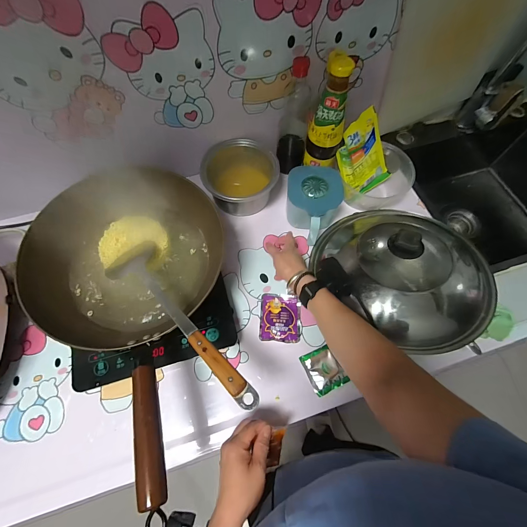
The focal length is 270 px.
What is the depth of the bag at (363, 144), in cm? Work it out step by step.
Edges: (353, 121), (369, 191)
Physical size ~ 15.6 cm
Size in the image = sqrt((369 - 353)**2 + (191 - 121)**2) = 72 px
Distance from the camera = focal length * physical size / size in the image = 270 * 15.6 / 72 = 58.5 cm
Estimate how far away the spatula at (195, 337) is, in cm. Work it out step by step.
Edges: (113, 261), (258, 404)
Physical size ~ 30.6 cm
Size in the image = sqrt((258 - 113)**2 + (404 - 261)**2) = 204 px
Distance from the camera = focal length * physical size / size in the image = 270 * 30.6 / 204 = 40.5 cm
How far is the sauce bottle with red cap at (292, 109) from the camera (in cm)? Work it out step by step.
Edges: (302, 56), (286, 174)
Physical size ~ 24.4 cm
Size in the image = sqrt((302 - 286)**2 + (174 - 56)**2) = 119 px
Distance from the camera = focal length * physical size / size in the image = 270 * 24.4 / 119 = 55.4 cm
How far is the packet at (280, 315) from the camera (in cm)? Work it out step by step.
Edges: (280, 295), (280, 342)
Physical size ~ 9.0 cm
Size in the image = 342 - 295 = 47 px
Distance from the camera = focal length * physical size / size in the image = 270 * 9.0 / 47 = 51.7 cm
